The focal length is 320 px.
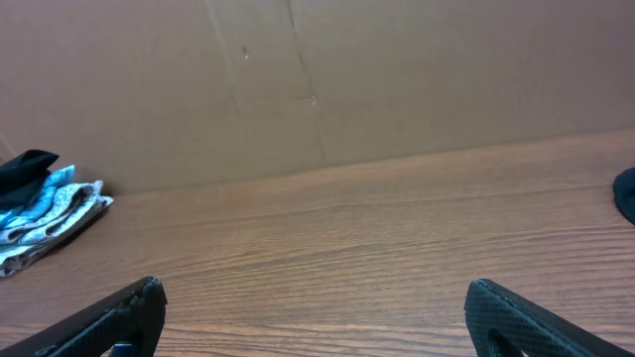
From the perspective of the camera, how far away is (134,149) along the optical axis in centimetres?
73.1

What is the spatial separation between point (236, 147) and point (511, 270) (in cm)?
53.1

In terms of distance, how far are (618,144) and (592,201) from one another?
6.96 inches

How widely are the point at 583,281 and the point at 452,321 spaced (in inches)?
4.94

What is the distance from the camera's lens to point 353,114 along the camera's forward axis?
23.56 inches

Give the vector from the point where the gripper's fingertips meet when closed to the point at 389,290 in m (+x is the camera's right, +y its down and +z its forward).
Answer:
(0.077, 0.082, 0.237)

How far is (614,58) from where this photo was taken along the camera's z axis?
482mm

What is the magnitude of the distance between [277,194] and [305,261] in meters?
0.211

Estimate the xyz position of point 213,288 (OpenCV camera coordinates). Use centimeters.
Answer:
(-12.6, 13.8, 40.0)

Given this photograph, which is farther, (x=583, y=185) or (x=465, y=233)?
(x=583, y=185)

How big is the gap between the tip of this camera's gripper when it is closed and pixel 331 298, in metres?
0.264

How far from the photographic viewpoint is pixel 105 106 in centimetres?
69.5

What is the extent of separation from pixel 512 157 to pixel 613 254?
24.0cm

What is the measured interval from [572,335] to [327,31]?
55.8cm

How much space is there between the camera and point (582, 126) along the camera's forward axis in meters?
0.530

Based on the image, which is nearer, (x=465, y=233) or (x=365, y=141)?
(x=465, y=233)

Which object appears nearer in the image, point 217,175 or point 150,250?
point 150,250

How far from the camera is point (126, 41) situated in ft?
2.025

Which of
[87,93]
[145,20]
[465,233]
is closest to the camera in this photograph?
[465,233]

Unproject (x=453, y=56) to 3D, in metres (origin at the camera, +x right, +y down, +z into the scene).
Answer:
(0.228, -0.198, 0.524)

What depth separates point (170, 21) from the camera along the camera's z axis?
58.5cm

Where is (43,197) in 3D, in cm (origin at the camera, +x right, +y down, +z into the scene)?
(-52.6, 4.0, 61.7)

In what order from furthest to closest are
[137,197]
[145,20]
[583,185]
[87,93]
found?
[137,197]
[87,93]
[145,20]
[583,185]

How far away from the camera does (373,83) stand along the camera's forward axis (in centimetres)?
56.7

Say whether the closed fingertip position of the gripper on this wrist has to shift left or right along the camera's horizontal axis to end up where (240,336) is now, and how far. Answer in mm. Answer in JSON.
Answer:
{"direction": "left", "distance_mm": 74}

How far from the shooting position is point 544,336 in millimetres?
64

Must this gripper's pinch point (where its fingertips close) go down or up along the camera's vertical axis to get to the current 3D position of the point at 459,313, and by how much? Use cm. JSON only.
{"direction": "down", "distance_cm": 8.9}
